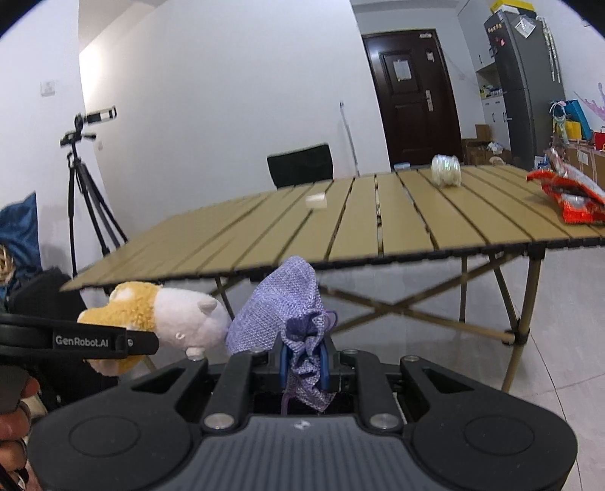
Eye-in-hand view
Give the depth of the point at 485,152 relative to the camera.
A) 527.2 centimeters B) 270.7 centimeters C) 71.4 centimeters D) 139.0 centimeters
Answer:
B) 270.7 centimeters
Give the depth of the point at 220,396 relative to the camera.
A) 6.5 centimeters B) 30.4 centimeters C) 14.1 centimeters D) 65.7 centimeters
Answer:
A) 6.5 centimeters
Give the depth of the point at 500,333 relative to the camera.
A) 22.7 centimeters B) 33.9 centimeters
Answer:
B) 33.9 centimeters
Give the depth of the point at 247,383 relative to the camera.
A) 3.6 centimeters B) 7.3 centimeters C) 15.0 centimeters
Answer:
B) 7.3 centimeters
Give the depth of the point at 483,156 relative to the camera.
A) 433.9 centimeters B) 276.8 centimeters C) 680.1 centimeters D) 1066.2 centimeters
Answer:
B) 276.8 centimeters
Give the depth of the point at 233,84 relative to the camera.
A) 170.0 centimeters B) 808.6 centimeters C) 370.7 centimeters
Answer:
A) 170.0 centimeters
